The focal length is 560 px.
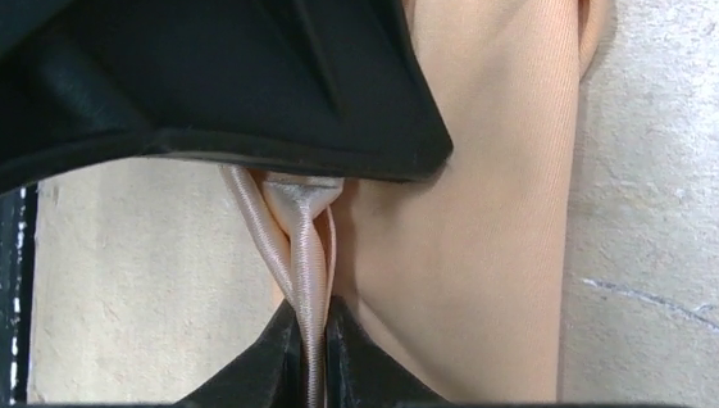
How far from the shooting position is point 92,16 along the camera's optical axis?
7.7cm

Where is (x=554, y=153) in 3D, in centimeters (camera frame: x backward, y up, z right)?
(-12.8, 1.1, 4.3)

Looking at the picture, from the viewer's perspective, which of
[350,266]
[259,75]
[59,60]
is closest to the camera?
[59,60]

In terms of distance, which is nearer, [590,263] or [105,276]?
[590,263]

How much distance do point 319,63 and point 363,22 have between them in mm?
19

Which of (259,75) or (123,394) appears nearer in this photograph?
(259,75)

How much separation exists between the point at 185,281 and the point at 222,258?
0.021 meters

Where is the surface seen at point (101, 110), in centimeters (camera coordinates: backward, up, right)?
(-7.4, 1.3, -3.5)

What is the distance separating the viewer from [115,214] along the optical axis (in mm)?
229

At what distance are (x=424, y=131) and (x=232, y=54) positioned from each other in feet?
0.174

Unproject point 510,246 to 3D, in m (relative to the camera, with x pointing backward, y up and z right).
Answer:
(-0.131, -0.010, 0.035)

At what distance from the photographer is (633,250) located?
122 mm

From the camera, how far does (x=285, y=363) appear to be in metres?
0.093

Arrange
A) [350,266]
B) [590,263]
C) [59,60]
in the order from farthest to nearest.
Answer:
[350,266] > [590,263] > [59,60]

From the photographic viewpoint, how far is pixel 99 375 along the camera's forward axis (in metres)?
0.225

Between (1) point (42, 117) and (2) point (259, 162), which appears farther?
(2) point (259, 162)

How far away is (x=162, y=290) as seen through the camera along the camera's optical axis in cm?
20.7

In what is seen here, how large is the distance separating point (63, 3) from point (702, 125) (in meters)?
0.118

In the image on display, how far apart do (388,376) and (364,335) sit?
0.023m

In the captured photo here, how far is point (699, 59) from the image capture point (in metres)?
0.121

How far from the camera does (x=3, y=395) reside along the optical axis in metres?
0.266

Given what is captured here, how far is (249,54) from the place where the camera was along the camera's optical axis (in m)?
0.098
